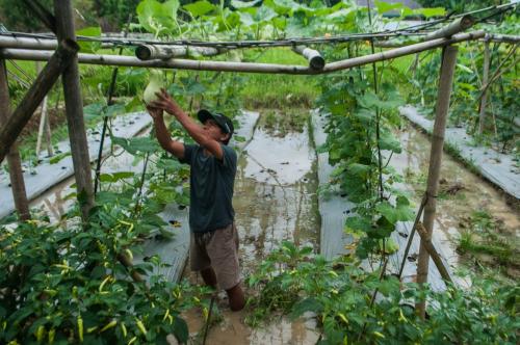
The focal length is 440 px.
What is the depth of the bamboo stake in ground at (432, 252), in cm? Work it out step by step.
Opposite edges: (417, 224), (451, 284)
Real size ≈ 32.7 cm
Apparent size = √((451 − 417)² + (284 − 224)²) = 69 px
Depth = focal length × real size / apparent size = 440 × 32.7 / 69 = 208.5 cm
